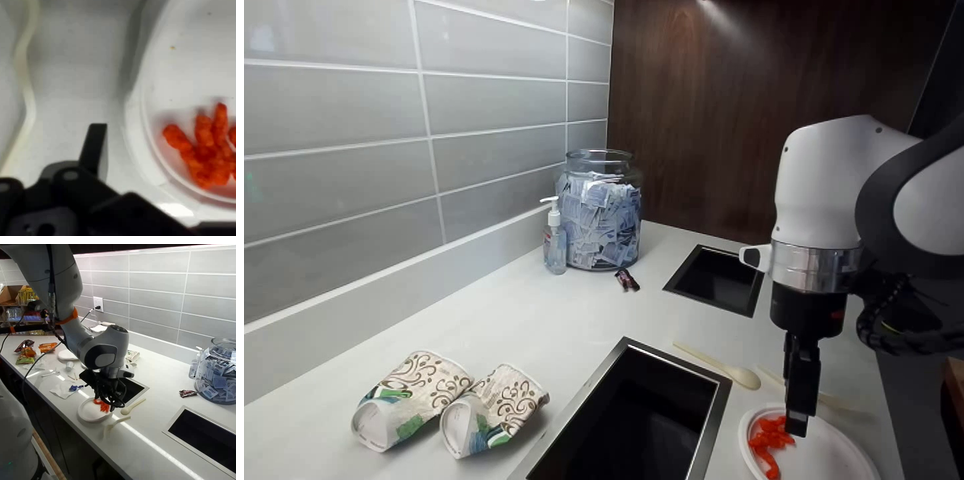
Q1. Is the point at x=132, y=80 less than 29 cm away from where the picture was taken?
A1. Yes.

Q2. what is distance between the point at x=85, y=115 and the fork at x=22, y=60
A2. About 4.1 cm.

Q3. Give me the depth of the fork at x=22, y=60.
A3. About 17.1 cm.

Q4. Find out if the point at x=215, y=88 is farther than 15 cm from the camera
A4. Yes.

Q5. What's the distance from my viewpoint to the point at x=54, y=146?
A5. About 19.4 cm.

